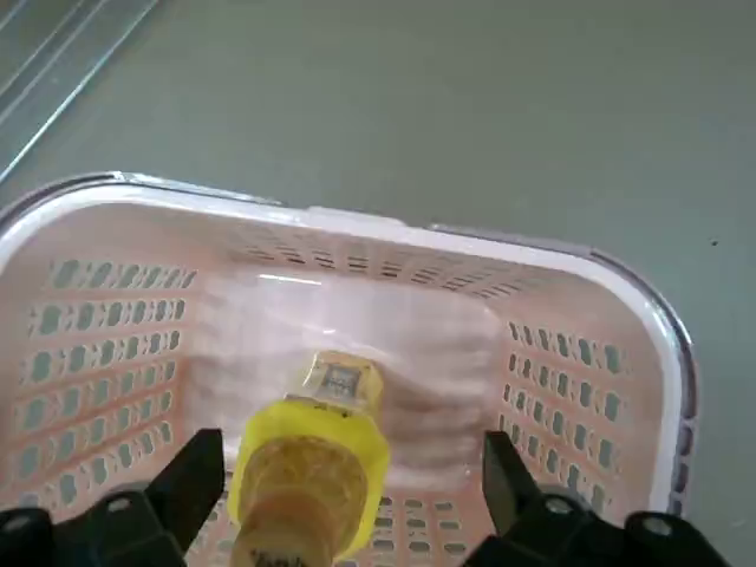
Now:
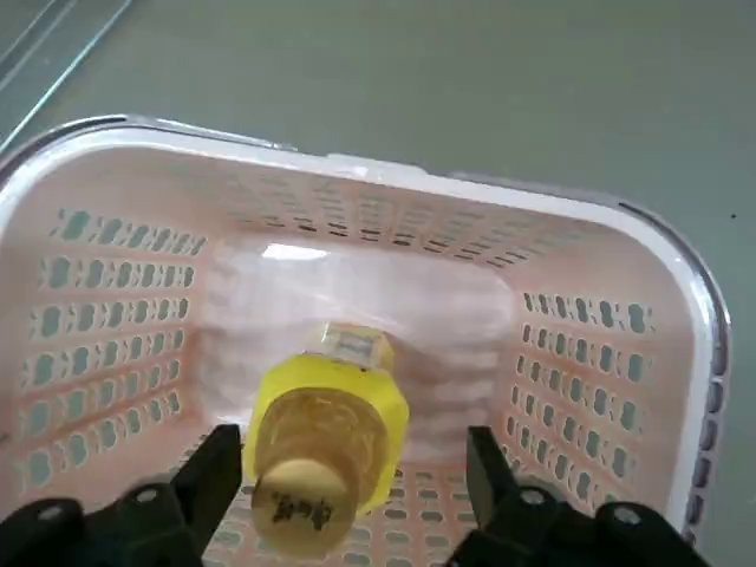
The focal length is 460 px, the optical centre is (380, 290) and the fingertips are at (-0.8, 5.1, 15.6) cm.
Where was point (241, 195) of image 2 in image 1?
[228, 237]
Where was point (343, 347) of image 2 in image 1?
[328, 385]
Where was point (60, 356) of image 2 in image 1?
[52, 398]
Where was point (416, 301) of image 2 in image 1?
[404, 330]
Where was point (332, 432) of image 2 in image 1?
[311, 484]
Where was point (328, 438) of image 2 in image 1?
[307, 490]
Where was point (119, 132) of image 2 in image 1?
[107, 189]
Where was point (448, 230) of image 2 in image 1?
[431, 268]
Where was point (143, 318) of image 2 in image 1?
[134, 353]
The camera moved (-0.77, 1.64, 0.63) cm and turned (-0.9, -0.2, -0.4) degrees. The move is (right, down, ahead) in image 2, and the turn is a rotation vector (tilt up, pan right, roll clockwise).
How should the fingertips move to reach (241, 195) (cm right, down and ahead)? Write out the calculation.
Match in image 1: (228, 237)
Lens distortion: small
Without the rotation = (228, 237) rotated by (0.9, 0.2, 0.4) degrees = (230, 229)
Disparity in y = 229 - 195 = 34 px
Pixels from centre = 229 - 290 = -61 px
Depth = (focal length * move down - pixels from centre * move ahead) / disparity = (460 * 1.64 - (-61) * 0.63) / 34 = (754.4 - (-38.43)) / 34 = 792.83 / 34 = 23.3 cm
Right of the camera = (x - centre x) * depth / focal length = (241 - 380) * 23.3 / 460 = -7.0 cm
Down from the camera = (y - centre y) * depth / focal length = (195 - 290) * 23.3 / 460 = -4.8 cm
From the fingertips = (right, down, depth) - fingertips = (-7.0, -4.8, 23.3) - (-0.8, 5.1, 15.6) = (-6.2, -9.9, 7.7) cm
Would closing now pinch that exact spot? no
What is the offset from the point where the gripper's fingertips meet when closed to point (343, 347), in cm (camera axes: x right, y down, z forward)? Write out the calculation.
Match in image 1: (328, 385)
Lens distortion: small
Without the rotation = (328, 385) rotated by (0.9, 0.2, 0.4) degrees = (329, 377)
Disparity in y = 377 - 347 = 30 px
Pixels from centre = 377 - 290 = 87 px
Depth = (focal length * move down - pixels from centre * move ahead) / disparity = (460 * 1.64 - 87 * 0.63) / 30 = (754.4 - 54.81) / 30 = 699.59 / 30 = 23.3 cm
Right of the camera = (x - centre x) * depth / focal length = (343 - 380) * 23.3 / 460 = -1.9 cm
Down from the camera = (y - centre y) * depth / focal length = (347 - 290) * 23.3 / 460 = 2.9 cm
From the fingertips = (right, down, depth) - fingertips = (-1.9, 2.9, 23.3) - (-0.8, 5.1, 15.6) = (-1.1, -2.2, 7.7) cm
Would closing now pinch that exact spot? no
